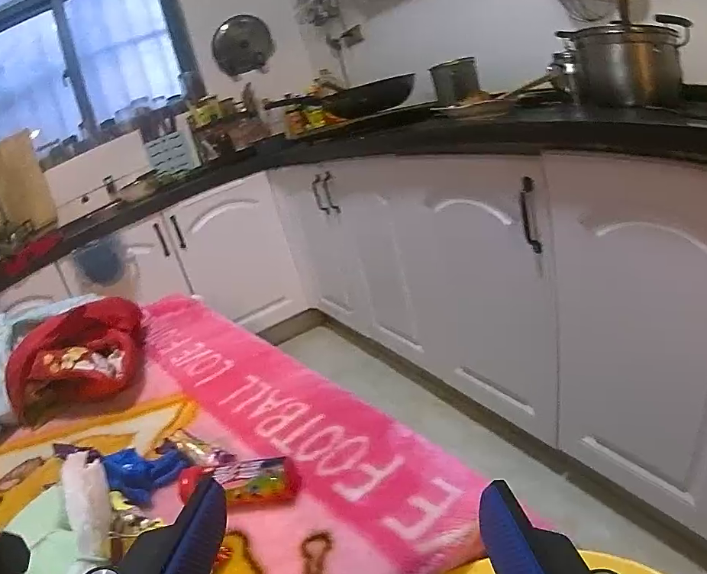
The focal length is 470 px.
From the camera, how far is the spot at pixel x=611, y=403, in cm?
69.3 cm
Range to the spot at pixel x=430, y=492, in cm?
29.1 cm
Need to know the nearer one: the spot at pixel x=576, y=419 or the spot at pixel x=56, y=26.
The spot at pixel x=576, y=419
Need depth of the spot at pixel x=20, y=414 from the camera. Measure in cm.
53.3 cm
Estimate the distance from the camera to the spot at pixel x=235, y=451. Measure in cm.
38.4 cm
